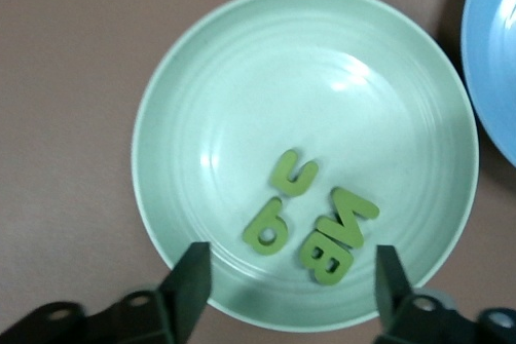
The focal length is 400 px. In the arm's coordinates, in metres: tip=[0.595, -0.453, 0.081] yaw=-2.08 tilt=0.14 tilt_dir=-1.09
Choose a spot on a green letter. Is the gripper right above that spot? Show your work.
Green letter: pixel (265, 233)
Spot straight below the gripper: (291, 228)
Offset right in the picture ~ -0.016 m
Offset up in the picture ~ -0.003 m
Picture right, in the arm's axes = (cos(yaw), sin(yaw)) = (cos(-2.08), sin(-2.08)) = (-0.487, -0.873)
Picture up, in the arm's axes = (-sin(yaw), cos(yaw)) = (0.873, -0.487)
Move = offset right * picture right + offset up * picture up = -0.016 * (-0.487, -0.873) + (-0.003) * (0.873, -0.487) = (0.005, 0.015) m
Target = tip + move = (0.595, -0.453) + (0.005, 0.015) = (0.600, -0.438) m
Distance to move = sqrt(0.005**2 + 0.015**2) = 0.016 m
Lined up (within 0.02 m)? 0.016 < 0.02, so yes
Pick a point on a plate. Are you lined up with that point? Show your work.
Plate: pixel (304, 110)
Spot straight below the gripper: (291, 228)
Offset right in the picture ~ 0.009 m
Offset up in the picture ~ 0.072 m
Picture right, in the arm's axes = (cos(yaw), sin(yaw)) = (cos(-2.08), sin(-2.08)) = (-0.487, -0.873)
Picture up, in the arm's axes = (-sin(yaw), cos(yaw)) = (0.873, -0.487)
Move = offset right * picture right + offset up * picture up = 0.009 * (-0.487, -0.873) + 0.072 * (0.873, -0.487) = (0.058, -0.043) m
Target = tip + move = (0.595, -0.453) + (0.058, -0.043) = (0.653, -0.496) m
Distance to move = sqrt(0.058**2 + (-0.043)**2) = 0.072 m
Lined up (within 0.02 m)? 0.072 >= 0.02, so no
